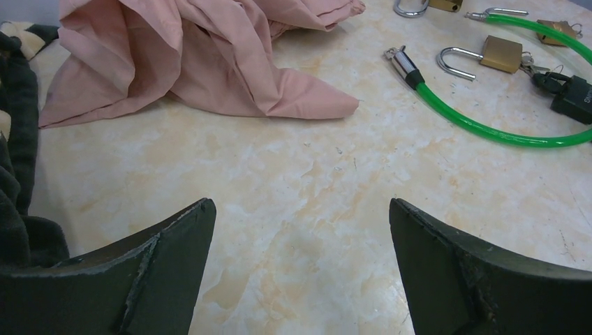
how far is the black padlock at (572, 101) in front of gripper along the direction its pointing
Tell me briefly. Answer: I'd say 22.9 centimeters.
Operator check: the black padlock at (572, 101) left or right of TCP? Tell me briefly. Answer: The black padlock at (572, 101)? right.
